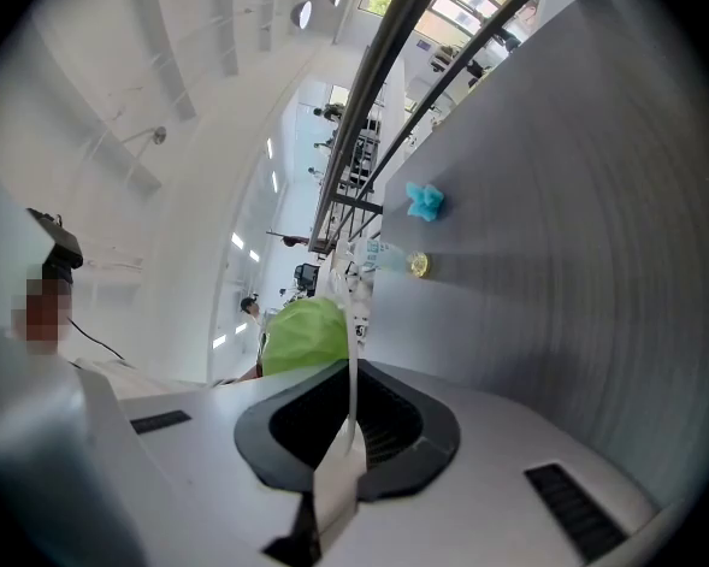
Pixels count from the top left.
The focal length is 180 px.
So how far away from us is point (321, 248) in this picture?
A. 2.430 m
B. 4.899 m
A
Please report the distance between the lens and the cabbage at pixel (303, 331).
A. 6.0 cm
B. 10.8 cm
B
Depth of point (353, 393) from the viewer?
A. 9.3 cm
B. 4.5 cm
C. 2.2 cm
A
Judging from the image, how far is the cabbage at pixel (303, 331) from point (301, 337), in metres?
0.004 m
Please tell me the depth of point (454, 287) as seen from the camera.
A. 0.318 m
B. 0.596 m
A
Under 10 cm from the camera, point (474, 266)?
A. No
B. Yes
A
